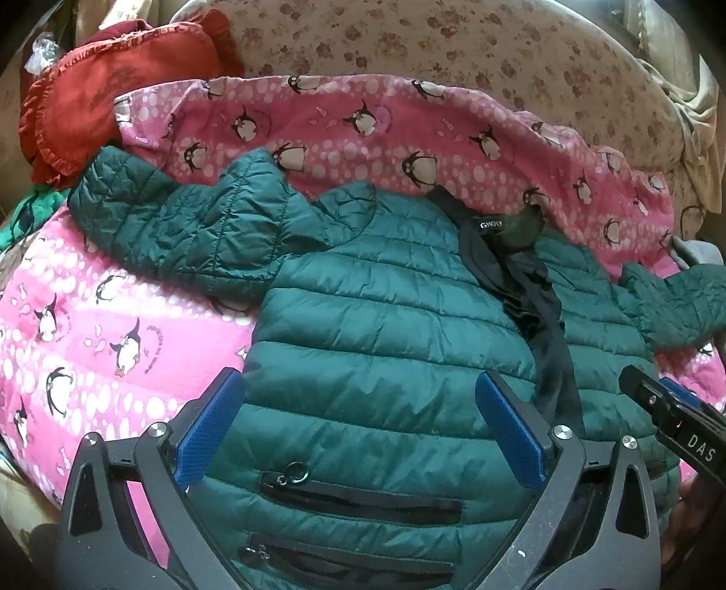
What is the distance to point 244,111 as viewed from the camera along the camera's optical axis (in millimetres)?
289

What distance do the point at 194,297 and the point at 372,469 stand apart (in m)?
0.186

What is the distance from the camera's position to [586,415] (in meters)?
0.133

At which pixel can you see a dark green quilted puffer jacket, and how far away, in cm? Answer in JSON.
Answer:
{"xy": [385, 327], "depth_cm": 16.9}

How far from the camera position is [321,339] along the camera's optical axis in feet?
0.527

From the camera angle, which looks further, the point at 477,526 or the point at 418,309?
the point at 418,309

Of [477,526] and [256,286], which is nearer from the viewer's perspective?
[477,526]

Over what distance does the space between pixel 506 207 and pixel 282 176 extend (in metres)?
0.279

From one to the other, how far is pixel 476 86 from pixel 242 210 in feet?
1.119

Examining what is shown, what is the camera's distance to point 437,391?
14.2cm

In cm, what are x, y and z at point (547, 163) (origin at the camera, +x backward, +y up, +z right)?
(-27.7, 17.9, 25.0)

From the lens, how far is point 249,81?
257 mm

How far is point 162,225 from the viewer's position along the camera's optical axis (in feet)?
0.815

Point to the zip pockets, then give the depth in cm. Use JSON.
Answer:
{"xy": [359, 494], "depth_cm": 11.0}

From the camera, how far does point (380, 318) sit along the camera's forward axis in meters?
0.174

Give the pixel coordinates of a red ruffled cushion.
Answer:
(104,105)

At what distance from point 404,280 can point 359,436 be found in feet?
0.386

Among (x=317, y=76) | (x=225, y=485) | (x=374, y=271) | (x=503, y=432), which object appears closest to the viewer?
(x=503, y=432)

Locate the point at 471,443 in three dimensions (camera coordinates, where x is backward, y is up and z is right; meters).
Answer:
(-0.123, -0.075, 0.058)

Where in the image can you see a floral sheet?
(453, 50)

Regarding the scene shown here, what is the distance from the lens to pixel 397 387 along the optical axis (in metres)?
0.143

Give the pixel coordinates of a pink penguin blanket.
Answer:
[113, 327]
